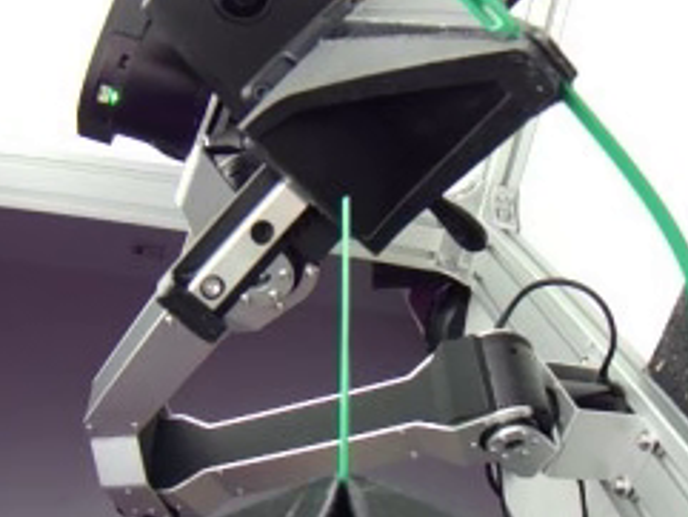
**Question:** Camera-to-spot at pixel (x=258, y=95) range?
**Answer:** 7.3 inches.

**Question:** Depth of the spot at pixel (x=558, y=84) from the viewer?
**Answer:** 3.9 inches.

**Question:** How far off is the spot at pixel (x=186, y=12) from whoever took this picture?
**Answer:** 7.3 inches.

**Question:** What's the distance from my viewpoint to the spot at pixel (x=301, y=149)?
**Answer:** 6.2 inches.

